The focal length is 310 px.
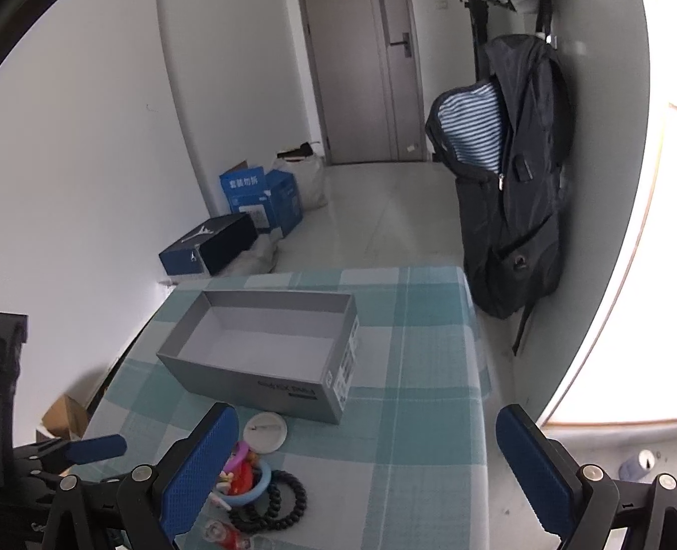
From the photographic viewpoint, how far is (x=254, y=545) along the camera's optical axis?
156mm

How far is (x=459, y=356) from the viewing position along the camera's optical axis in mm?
263

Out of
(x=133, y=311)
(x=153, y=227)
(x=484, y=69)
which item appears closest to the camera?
(x=484, y=69)

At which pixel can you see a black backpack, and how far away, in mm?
(511,179), 371 mm

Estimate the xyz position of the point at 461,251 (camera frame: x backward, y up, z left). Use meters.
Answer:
(-1.168, 0.101, -0.487)

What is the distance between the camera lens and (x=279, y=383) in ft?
0.707

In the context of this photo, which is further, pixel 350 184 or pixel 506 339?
pixel 350 184

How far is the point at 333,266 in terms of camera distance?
4.047ft

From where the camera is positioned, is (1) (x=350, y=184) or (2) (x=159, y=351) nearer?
(2) (x=159, y=351)

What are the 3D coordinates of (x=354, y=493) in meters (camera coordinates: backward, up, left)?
(-0.184, -0.157, -0.008)

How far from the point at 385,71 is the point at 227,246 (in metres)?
1.825

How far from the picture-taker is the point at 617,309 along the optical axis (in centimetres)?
25.7

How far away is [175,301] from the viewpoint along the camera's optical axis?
0.442 meters

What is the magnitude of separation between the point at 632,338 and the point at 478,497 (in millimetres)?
325

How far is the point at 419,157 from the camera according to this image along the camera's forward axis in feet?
7.556

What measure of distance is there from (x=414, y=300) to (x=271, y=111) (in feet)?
6.342

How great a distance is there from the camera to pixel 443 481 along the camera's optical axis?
17.5 cm

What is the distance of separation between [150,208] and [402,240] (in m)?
1.068
